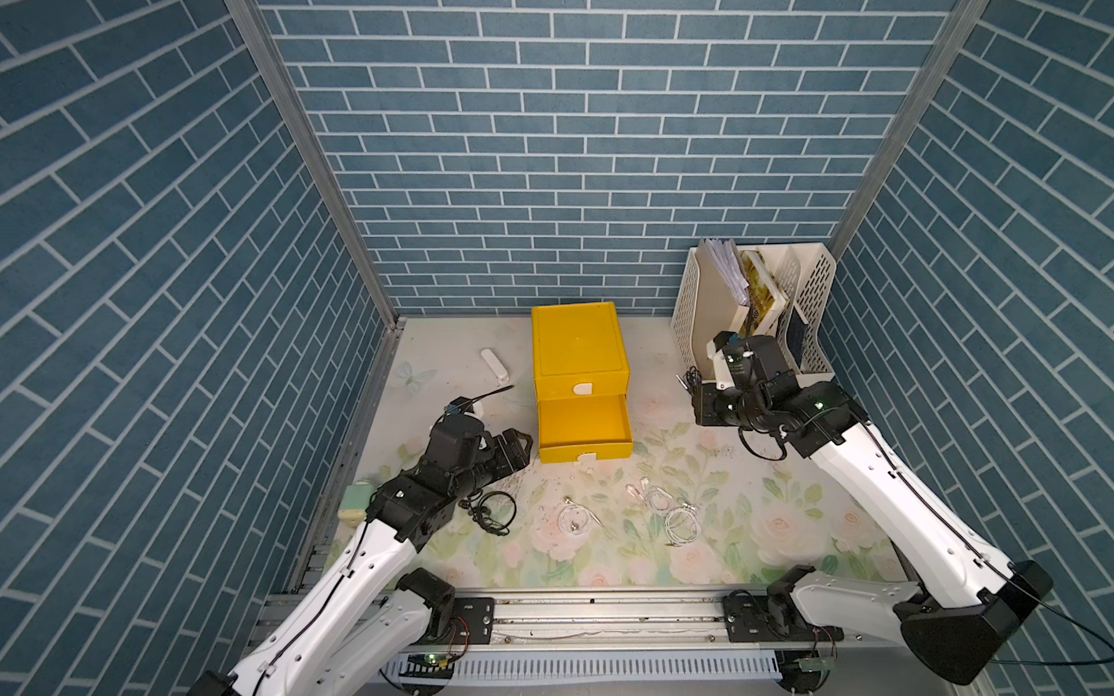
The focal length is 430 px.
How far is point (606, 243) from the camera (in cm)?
108.4
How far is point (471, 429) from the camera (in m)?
0.583
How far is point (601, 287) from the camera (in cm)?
119.4
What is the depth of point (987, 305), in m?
0.691
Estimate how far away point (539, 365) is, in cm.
84.2
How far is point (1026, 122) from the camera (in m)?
0.637
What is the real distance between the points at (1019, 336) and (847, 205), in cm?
48.6
